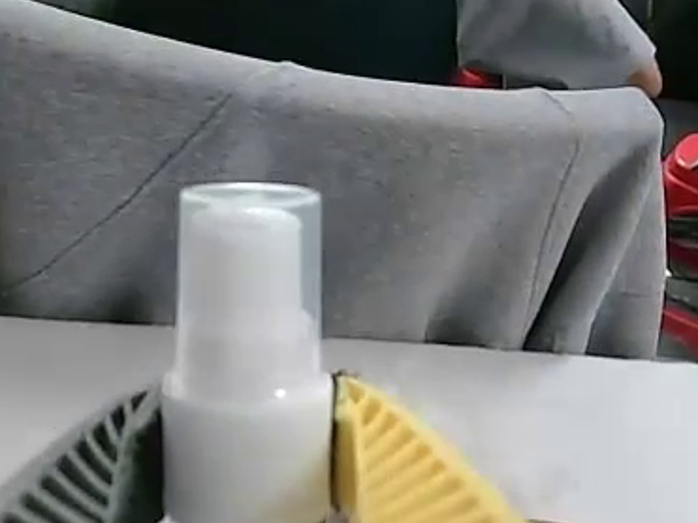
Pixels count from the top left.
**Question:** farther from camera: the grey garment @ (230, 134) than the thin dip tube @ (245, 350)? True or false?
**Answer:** true

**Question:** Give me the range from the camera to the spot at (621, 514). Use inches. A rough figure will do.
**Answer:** ~20 inches

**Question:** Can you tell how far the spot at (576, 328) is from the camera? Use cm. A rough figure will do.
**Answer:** ~62 centimetres

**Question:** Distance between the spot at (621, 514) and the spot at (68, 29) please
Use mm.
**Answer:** ~412 millimetres

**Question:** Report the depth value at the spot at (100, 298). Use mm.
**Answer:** ~528 millimetres

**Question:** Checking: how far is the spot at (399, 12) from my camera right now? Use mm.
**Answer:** ~714 millimetres

